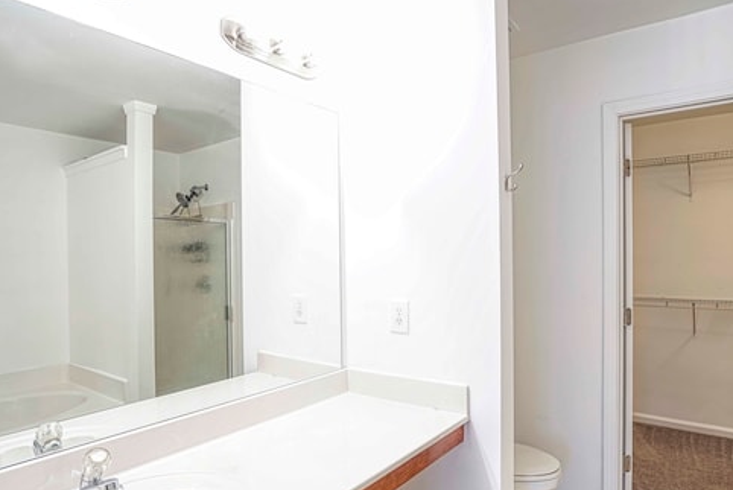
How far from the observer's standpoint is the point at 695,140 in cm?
347

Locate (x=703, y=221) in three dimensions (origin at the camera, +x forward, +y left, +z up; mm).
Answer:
(3432, -2444, 167)

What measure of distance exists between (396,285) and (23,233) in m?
1.17

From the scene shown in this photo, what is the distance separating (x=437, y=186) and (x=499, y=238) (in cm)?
30

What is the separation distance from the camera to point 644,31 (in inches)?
83.8

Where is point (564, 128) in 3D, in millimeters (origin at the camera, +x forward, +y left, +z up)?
(2320, -970, 566)

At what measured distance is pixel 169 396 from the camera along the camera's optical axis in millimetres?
1389

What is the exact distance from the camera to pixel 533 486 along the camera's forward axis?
6.20ft

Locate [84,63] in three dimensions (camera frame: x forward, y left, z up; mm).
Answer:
(1287, 770, 494)

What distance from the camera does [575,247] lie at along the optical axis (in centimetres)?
227

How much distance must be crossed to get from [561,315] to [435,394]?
97 centimetres

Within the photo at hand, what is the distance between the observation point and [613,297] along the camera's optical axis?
215 centimetres

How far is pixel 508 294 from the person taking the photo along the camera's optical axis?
1.60 meters

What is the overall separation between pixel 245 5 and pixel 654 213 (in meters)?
3.34

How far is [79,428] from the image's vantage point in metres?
1.18

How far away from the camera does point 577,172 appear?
2.28 metres

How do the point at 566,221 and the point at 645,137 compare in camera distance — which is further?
the point at 645,137

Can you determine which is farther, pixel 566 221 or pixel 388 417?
pixel 566 221

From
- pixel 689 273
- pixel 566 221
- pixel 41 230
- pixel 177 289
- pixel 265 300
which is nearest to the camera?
pixel 41 230

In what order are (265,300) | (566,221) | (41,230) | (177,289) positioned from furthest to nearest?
(566,221), (265,300), (177,289), (41,230)

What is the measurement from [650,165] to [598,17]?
1.96 meters

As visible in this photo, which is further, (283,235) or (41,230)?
(283,235)

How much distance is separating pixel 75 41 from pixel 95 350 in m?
0.83
